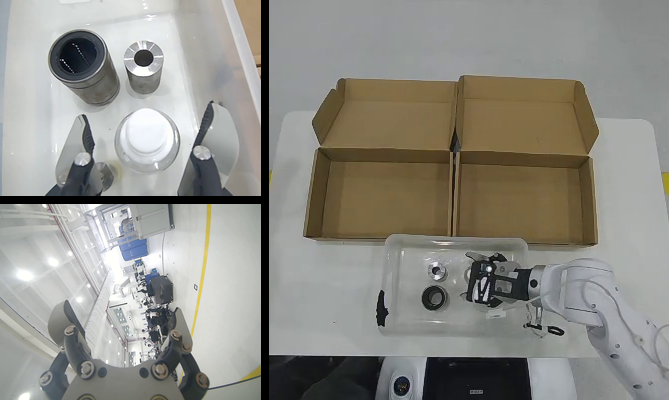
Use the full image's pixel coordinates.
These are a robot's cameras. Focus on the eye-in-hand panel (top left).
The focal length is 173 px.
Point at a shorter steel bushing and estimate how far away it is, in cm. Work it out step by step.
Position in the image: (143, 73)
Endpoints: (124, 63), (162, 70)
Size in the image = √((162 - 124)² + (70 - 63)²) = 39 px
Physical size ≈ 3.6 cm
Depth = focal length · physical size / size in the image = 173 · 3.6 / 39 = 16.0 cm
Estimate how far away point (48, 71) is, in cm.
21.7
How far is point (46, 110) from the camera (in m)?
0.203
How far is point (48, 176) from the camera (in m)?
0.187
